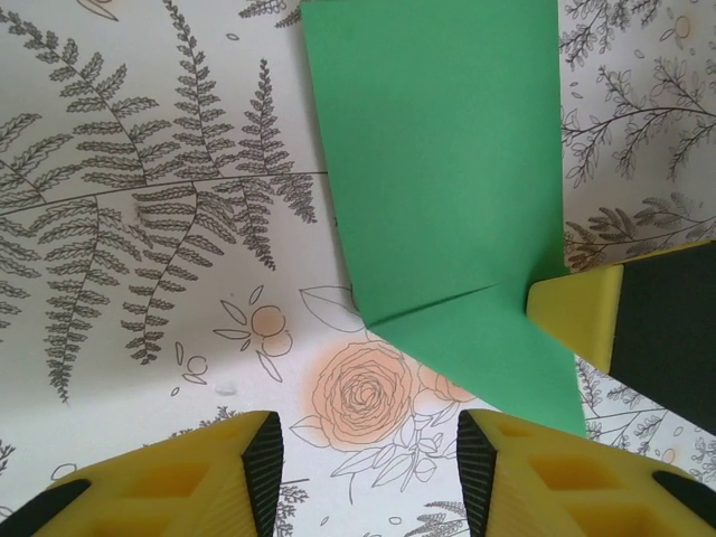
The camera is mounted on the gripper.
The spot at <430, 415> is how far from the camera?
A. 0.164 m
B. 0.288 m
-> A
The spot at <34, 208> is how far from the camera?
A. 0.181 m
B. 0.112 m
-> B
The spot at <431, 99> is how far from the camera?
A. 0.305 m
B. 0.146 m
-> B
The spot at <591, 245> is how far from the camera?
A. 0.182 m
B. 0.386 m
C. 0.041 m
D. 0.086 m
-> A
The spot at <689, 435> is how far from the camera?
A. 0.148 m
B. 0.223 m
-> B
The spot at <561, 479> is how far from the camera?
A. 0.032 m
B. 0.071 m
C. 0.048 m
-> B
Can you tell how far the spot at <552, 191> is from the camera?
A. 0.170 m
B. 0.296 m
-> A
